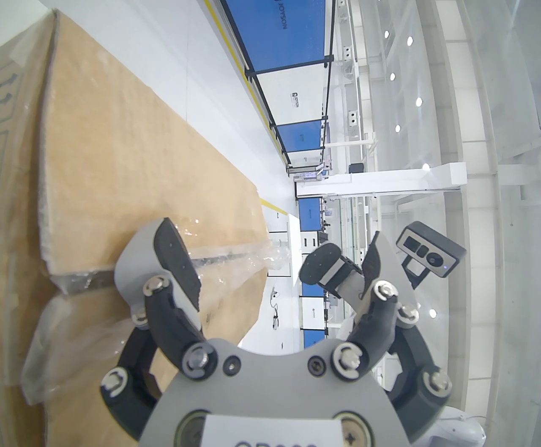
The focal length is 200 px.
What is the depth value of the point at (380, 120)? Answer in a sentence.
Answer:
The depth is 5.81m.
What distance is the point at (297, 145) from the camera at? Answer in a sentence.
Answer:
The depth is 4.61m.
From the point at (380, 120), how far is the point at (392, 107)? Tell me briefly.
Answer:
Estimated: 0.49m.
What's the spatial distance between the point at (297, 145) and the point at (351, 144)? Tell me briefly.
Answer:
roughly 2.15m
